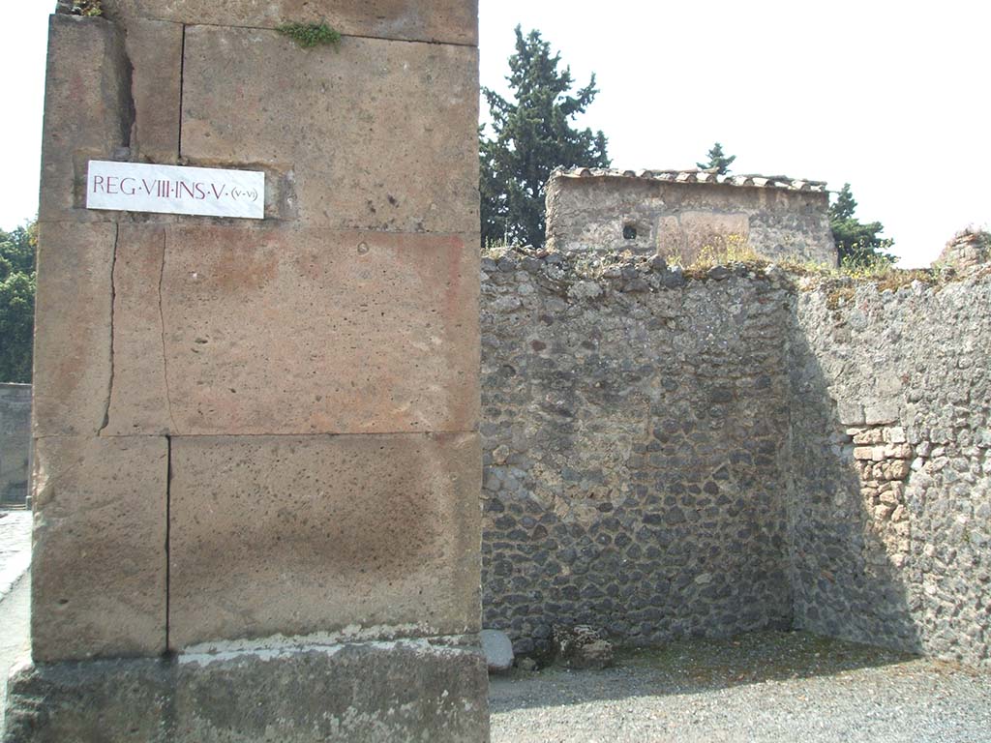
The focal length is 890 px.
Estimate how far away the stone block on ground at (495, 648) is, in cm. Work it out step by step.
Edges: (493, 629), (493, 672)
Real span ~ 34.5 cm
Span in pixels = 672 - 629 = 43 px
Distance = focal length * real span / span in pixels = 890 * 34.5 / 43 = 714.1 cm
